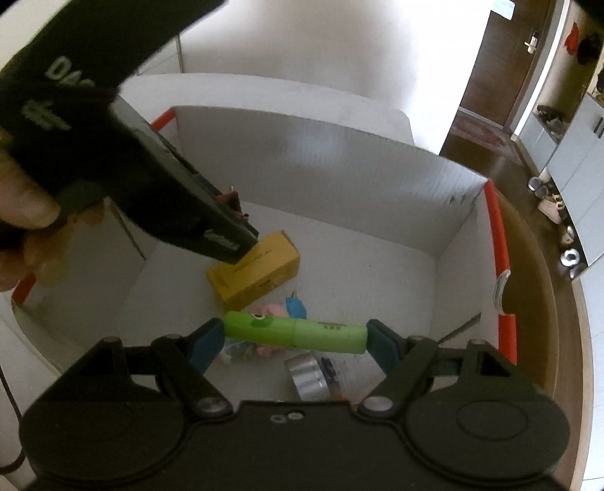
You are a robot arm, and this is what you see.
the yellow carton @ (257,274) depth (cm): 20.3
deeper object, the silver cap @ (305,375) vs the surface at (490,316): silver cap @ (305,375)
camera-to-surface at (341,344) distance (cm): 13.0
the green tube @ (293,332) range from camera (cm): 13.3
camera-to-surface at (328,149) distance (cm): 20.7
